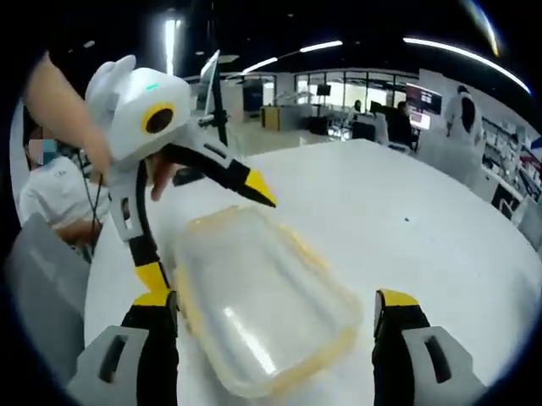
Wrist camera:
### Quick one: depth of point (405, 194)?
37.5cm.

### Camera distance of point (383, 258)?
22.4cm.

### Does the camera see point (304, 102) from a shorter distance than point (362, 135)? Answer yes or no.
No.

